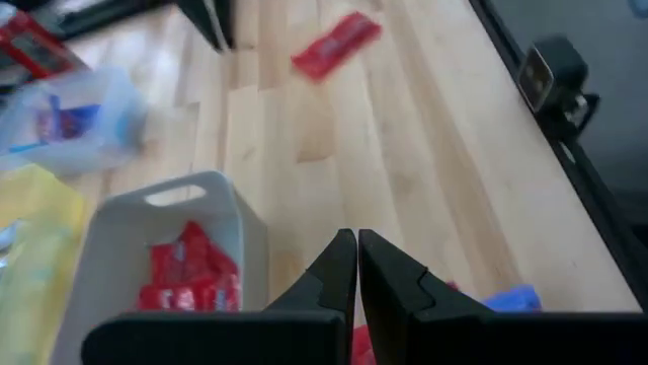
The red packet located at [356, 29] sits 41.0 centimeters from the camera.
